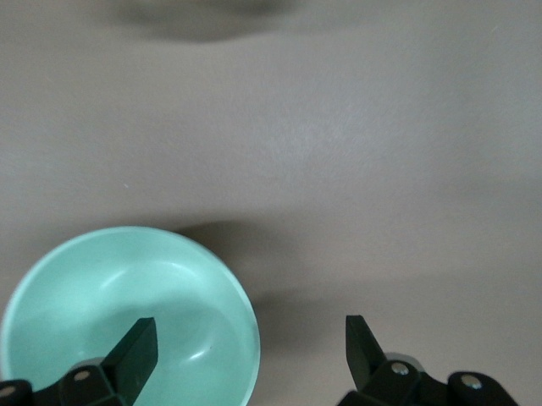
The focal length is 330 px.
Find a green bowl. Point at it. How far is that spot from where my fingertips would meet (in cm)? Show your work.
Where the fingertips would meet: pixel (251, 323), depth ≈ 16.4 cm
Green bowl: pixel (107, 278), depth ≈ 20.4 cm
Ahead = object depth − fingertip depth = 20.4 − 16.4 = 4.0 cm
Right of the fingertips ≈ -9.3 cm
Down from the fingertips ≈ -1.3 cm
Straight-line distance = √(ahead² + right² + down²) = √(4.0² + (-9.3)² + (-1.3)²) = 10.2 cm
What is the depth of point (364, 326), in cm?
13.5
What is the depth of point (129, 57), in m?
0.21
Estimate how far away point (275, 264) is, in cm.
21.8
